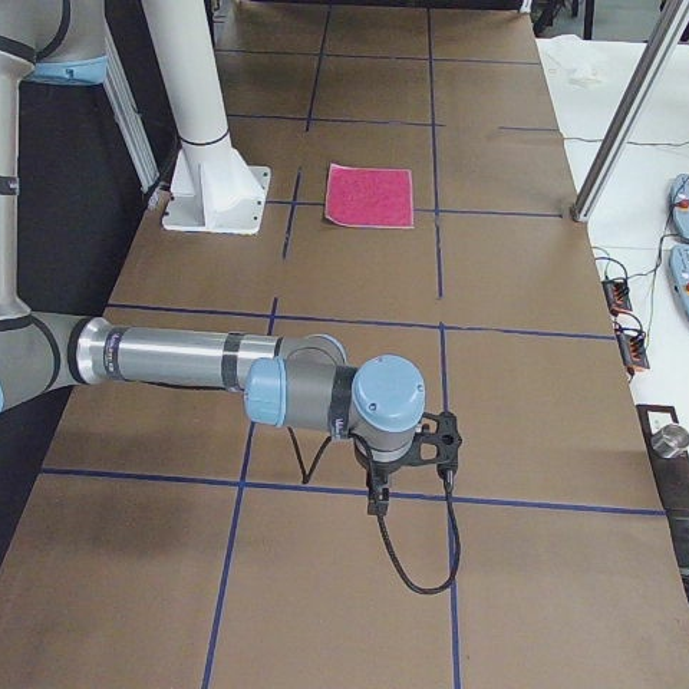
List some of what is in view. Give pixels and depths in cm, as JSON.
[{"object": "small metal cup", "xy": [668, 441], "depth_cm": 108.0}, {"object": "aluminium frame post", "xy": [669, 25], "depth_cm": 102.5}, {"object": "white pedestal column", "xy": [184, 49], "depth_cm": 108.4}, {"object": "black metal plate", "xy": [676, 481], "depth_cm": 106.3}]
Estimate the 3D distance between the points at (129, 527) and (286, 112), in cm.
134.4
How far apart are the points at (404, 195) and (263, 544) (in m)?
0.992
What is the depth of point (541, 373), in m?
1.167
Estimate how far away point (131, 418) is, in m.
1.100
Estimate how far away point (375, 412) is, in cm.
53.5
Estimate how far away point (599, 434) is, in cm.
108.3
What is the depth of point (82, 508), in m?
0.997
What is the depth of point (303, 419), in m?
0.571
